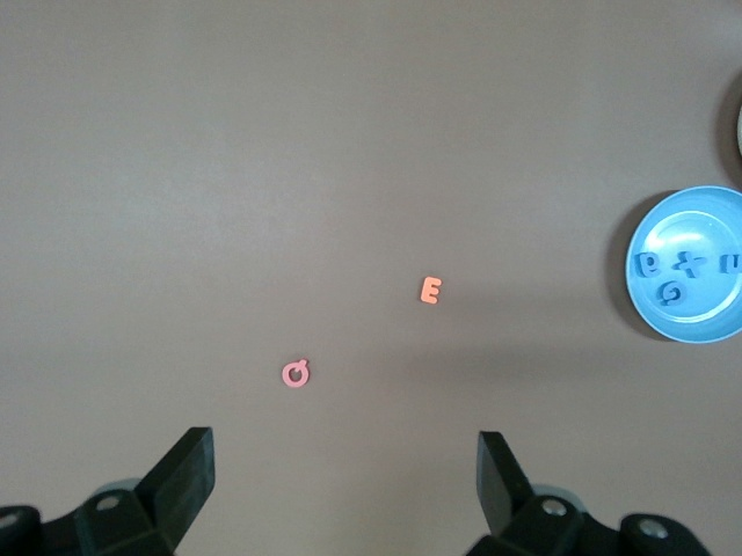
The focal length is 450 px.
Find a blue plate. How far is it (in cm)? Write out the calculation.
Position in the image: (684, 260)
Endpoints: (684, 190), (684, 341)
Size in pixels = 341 - 190 = 151 px
Real size ≈ 19.1 cm
Depth = focal length · real size / size in pixels = 450 · 19.1 / 151 = 56.9 cm
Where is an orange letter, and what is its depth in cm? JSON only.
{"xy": [431, 283], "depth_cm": 56.6}
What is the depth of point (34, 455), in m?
0.572
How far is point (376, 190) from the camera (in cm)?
56.2
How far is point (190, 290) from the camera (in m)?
0.563
